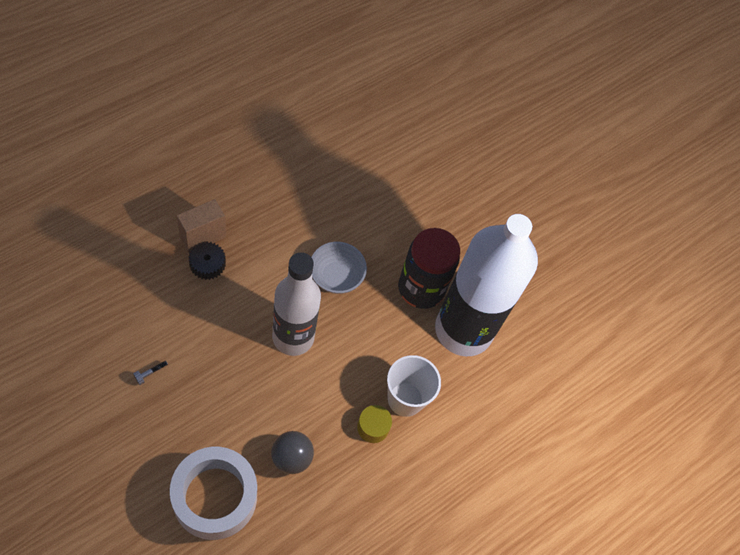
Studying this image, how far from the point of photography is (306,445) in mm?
1199

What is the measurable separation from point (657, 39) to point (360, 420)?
90.7 cm

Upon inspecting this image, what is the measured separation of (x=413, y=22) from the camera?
63.02 inches

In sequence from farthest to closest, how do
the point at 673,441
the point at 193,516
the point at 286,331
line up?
the point at 673,441, the point at 286,331, the point at 193,516

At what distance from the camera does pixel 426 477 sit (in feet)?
4.103

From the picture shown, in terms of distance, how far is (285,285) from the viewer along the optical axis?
1162mm

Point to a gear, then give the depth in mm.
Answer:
[207,260], 1353 mm

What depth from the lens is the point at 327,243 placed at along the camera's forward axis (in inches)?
53.39

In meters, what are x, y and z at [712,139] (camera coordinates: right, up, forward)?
(0.581, 0.233, 1.562)

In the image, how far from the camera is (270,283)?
1.351 meters

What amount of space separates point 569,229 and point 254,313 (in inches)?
20.16

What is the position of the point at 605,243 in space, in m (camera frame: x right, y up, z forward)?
(0.370, 0.053, 1.447)

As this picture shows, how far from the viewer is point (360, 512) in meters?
1.220

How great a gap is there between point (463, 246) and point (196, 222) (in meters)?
0.406

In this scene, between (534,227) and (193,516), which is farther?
(534,227)

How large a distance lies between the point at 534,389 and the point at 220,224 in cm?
51.0

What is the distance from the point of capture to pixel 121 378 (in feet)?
4.142

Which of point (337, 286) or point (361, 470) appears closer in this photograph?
point (361, 470)
